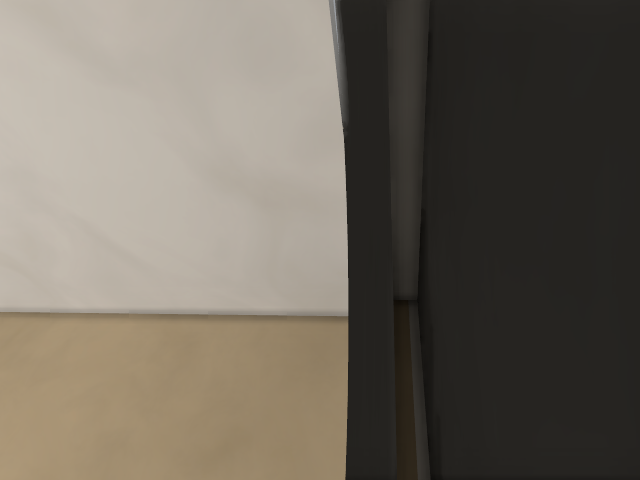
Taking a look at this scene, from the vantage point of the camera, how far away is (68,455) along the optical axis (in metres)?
1.139

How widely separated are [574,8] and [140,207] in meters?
1.120

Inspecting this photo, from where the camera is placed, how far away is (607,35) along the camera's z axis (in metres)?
0.145

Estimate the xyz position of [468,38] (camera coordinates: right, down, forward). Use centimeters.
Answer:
(14.7, -19.9, 39.6)

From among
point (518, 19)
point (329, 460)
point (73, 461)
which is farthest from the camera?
point (73, 461)

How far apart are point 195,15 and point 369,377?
868 mm

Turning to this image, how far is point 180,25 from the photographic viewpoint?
0.765m

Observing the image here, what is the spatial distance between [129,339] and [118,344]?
0.038m

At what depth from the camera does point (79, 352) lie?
4.591ft

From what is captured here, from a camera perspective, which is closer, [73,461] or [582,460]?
[582,460]

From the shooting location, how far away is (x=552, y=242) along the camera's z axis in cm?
19.8

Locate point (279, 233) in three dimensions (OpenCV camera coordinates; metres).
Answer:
(-0.113, -0.018, 1.119)

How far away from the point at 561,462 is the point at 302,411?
1031mm

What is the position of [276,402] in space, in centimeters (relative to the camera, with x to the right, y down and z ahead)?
(-12.7, 47.3, 116.7)

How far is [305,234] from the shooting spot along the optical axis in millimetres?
1110

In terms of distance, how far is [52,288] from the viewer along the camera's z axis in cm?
144.2

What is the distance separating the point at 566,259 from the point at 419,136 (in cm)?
81.1

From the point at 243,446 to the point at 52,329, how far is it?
91.6cm

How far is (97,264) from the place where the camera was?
1313mm

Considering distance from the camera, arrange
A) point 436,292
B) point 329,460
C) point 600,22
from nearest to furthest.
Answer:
point 600,22 → point 436,292 → point 329,460

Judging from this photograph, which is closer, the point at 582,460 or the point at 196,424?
the point at 582,460

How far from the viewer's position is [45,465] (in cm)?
112.8

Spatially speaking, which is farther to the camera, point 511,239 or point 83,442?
point 83,442
